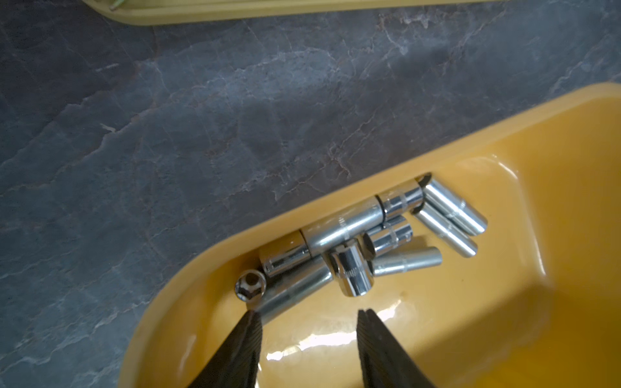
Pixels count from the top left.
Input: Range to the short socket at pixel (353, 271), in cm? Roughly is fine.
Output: 12 cm.
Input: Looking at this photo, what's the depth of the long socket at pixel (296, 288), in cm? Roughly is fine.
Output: 11 cm.
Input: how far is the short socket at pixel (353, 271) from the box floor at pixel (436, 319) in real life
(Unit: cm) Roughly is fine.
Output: 8 cm.
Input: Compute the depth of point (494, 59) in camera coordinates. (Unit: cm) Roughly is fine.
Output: 16 cm.
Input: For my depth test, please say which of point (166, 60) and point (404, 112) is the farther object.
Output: Point (404, 112).
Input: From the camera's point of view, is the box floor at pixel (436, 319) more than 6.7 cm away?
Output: Yes.
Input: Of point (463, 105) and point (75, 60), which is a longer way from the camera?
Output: Point (463, 105).
